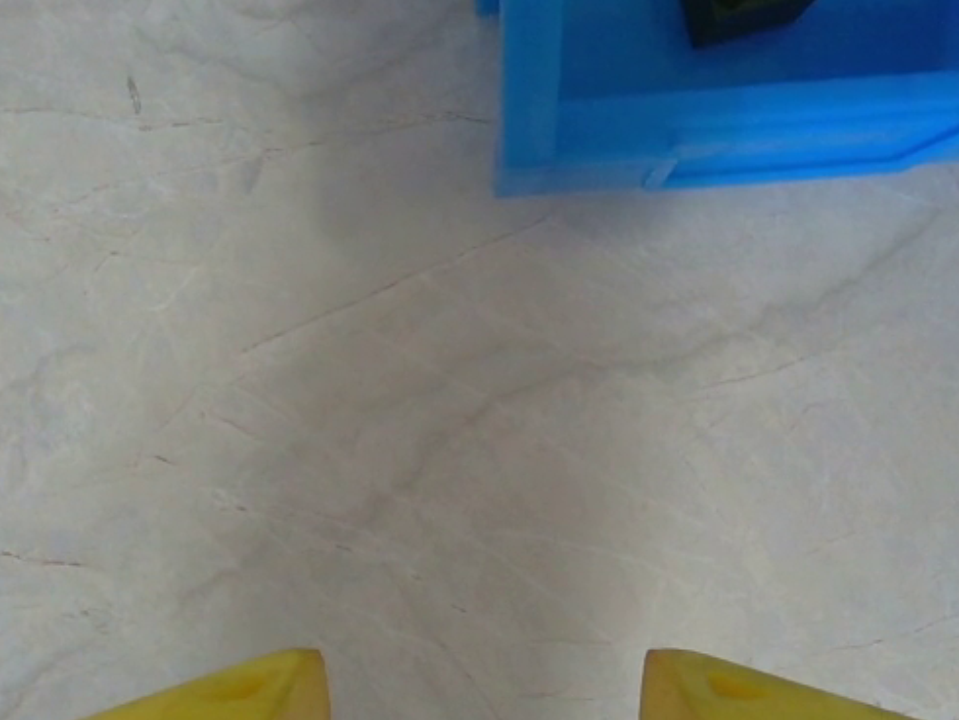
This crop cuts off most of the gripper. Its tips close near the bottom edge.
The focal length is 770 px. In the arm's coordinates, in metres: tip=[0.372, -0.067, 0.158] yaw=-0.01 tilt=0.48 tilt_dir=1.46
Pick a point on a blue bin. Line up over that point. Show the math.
Blue bin: at (948, 45)
Where the gripper would land: (458, 531)
Error right in the picture ≈ 0.147 m
Error up in the picture ≈ 0.142 m
Picture right, in the arm's axes = (cos(yaw), sin(yaw)) = (cos(-0.01), sin(-0.01)) = (1.000, -0.010)
Picture up, in the arm's axes = (-sin(yaw), cos(yaw)) = (0.010, 1.000)
Move = error right × picture right + error up × picture up = 0.147 × (1.000, -0.010) + 0.142 × (0.010, 1.000) = (0.148, 0.141) m
Goal = tip + move = (0.372, -0.067) + (0.148, 0.141) = (0.520, 0.074) m
Distance to move = √(0.148² + 0.141²) = 0.204 m
Lined up to begin with (within 0.02 m)? 0.204 ≥ 0.02, so no
